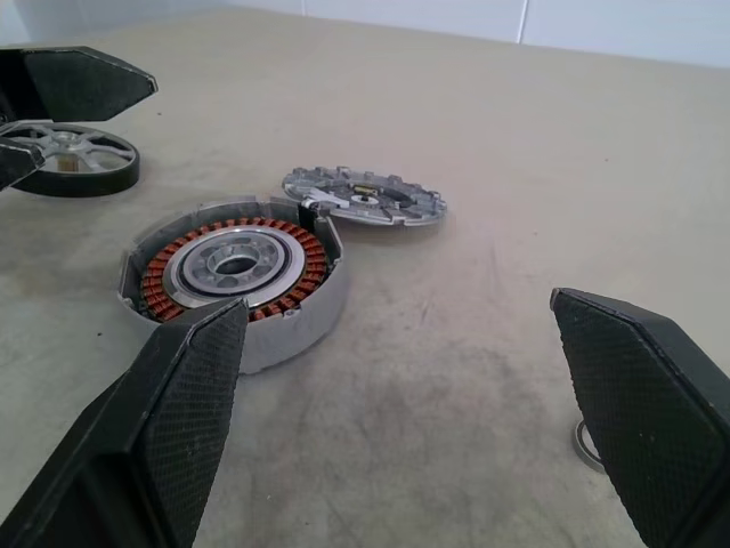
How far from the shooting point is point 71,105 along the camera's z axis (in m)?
0.187

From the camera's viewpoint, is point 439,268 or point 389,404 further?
point 439,268

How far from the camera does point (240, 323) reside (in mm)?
97

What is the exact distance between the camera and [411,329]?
18.6 cm

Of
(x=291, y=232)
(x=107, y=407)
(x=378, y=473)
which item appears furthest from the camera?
(x=291, y=232)

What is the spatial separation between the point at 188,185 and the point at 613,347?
0.268 m

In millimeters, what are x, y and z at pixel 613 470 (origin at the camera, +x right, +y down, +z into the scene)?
(44, 34, 77)

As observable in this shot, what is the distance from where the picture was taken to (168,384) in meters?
0.064

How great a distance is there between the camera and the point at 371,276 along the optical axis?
0.211m

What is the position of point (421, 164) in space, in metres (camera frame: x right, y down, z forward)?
(0.042, -0.073, 0.302)

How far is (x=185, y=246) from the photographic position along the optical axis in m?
0.198

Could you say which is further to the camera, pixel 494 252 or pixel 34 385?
pixel 494 252

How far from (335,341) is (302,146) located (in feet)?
0.632

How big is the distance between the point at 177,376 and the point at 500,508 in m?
0.109

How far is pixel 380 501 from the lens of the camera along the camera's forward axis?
132 mm

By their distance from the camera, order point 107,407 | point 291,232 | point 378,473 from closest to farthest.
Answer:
1. point 107,407
2. point 378,473
3. point 291,232

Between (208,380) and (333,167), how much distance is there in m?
0.240

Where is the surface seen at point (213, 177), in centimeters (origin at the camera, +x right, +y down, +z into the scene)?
(-9.5, -6.3, 29.5)

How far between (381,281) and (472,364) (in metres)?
0.059

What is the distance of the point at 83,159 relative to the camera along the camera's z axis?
10.72 inches

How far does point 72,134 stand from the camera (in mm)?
290

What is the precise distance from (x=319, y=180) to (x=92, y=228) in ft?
0.419
